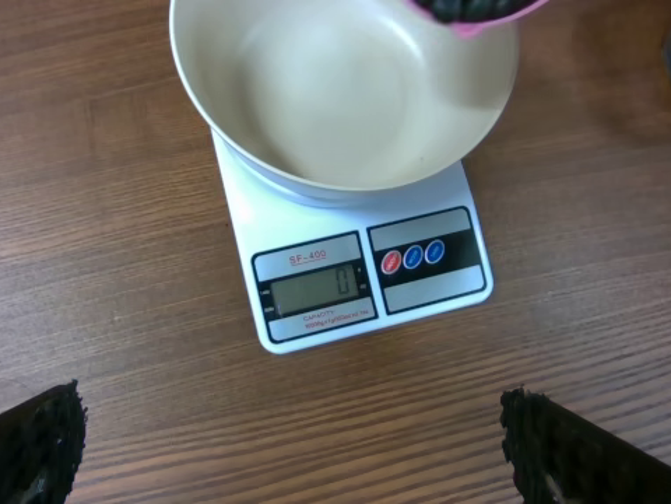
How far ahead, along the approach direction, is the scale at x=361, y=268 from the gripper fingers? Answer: 17.6 cm.
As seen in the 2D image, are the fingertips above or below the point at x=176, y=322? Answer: Below.
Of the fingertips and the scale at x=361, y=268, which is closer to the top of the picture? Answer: The scale at x=361, y=268.
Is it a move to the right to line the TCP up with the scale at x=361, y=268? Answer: Yes
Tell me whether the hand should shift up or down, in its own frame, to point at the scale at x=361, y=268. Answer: Down.
